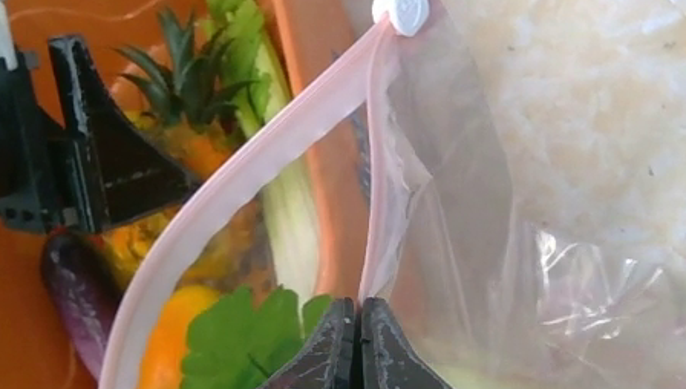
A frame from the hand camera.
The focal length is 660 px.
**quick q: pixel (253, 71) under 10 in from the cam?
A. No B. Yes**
A

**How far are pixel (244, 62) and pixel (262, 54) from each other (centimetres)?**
1.6 cm

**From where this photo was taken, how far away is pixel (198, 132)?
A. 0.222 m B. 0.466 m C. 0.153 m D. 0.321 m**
B

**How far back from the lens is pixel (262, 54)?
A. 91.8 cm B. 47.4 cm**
B

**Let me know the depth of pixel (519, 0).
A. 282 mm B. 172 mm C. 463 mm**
C

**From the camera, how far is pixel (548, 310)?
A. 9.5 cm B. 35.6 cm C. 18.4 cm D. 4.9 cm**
B

